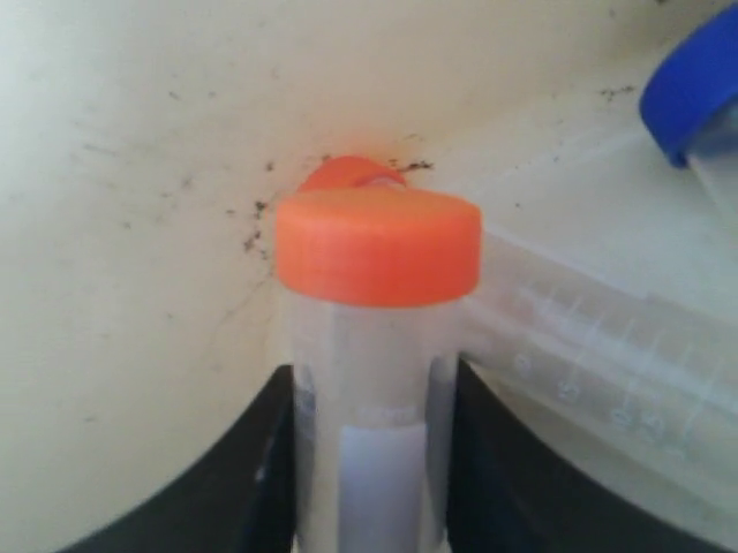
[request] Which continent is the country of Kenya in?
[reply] Kenya is in Africa.
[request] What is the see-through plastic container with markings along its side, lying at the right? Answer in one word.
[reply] Tube
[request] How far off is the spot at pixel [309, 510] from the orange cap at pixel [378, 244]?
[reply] 4.9 cm.
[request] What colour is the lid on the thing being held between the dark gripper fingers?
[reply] The lid is orange.
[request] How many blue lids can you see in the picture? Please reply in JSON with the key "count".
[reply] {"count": 1}
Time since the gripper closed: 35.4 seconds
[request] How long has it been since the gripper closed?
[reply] It has been 35.4 seconds since the gripper closed.
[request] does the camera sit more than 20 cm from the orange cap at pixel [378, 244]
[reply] No.
